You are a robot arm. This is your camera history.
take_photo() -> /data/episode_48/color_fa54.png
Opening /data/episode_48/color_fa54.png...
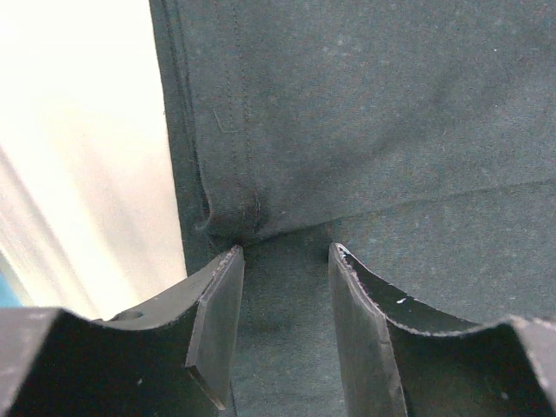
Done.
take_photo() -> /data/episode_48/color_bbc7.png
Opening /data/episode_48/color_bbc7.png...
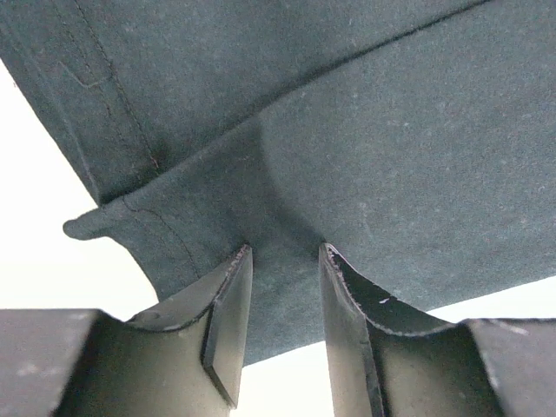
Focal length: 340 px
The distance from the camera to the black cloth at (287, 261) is 15cm.
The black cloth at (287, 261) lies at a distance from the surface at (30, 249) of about 11cm.
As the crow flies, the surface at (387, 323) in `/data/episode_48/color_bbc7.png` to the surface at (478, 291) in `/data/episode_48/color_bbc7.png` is 11cm.
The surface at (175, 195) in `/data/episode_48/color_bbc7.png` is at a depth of 14cm.
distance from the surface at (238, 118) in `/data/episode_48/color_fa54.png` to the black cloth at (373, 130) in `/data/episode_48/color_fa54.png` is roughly 6cm
